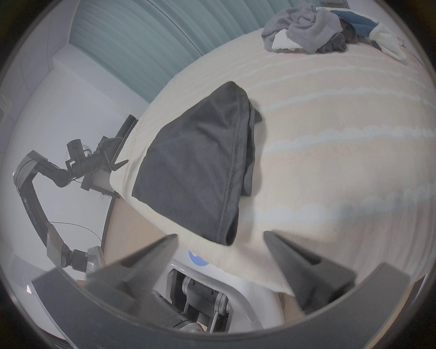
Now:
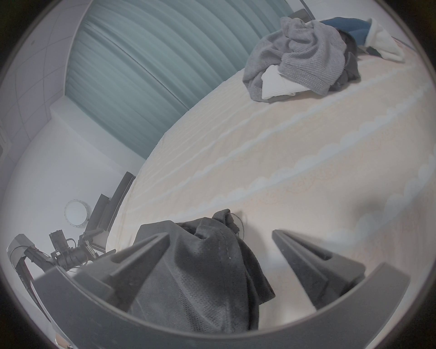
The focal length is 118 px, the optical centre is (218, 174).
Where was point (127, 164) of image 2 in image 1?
[131, 107]
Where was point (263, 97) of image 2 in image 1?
[273, 48]
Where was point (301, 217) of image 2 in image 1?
[277, 92]
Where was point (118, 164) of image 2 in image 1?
[122, 107]
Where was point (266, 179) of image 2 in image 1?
[262, 82]
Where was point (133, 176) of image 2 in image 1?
[136, 119]
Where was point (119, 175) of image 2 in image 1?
[121, 118]
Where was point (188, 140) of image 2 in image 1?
[207, 74]
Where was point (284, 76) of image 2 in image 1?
[288, 36]
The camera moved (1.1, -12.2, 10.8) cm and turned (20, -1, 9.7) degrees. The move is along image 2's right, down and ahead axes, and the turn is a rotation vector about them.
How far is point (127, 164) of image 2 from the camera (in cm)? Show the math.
Same point in image 1: (131, 107)
Lens distortion: too large to triangulate
Depth by eye ≈ 203.7 cm
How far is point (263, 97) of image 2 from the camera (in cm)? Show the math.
Same point in image 1: (273, 48)
Lens distortion: too large to triangulate
Depth by eye ≈ 19.3 cm
